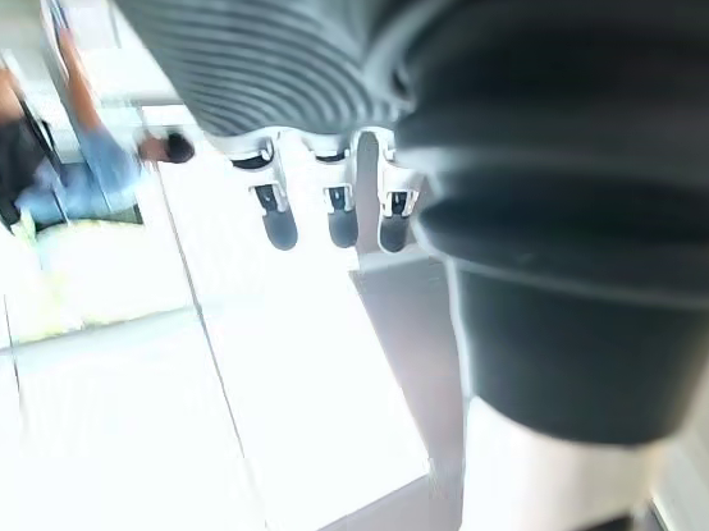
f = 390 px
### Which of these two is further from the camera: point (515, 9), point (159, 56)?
Point (159, 56).

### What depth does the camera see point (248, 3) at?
7.2 cm.

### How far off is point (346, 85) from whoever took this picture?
8.4 cm.

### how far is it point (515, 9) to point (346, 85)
4.0 cm.

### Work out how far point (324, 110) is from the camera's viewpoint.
9.0 cm.

